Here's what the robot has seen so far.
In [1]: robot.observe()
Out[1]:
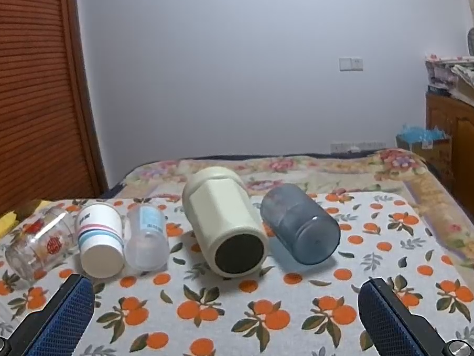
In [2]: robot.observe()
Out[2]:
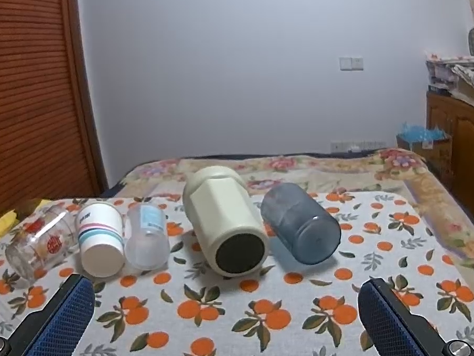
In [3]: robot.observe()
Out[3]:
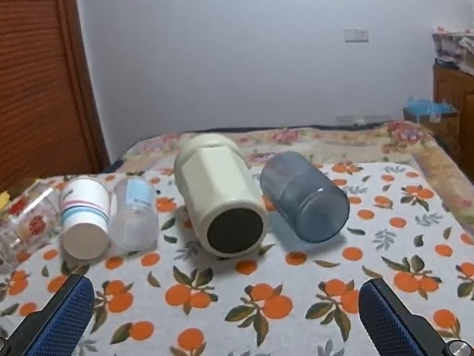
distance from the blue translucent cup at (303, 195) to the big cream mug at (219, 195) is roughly 0.08 meters
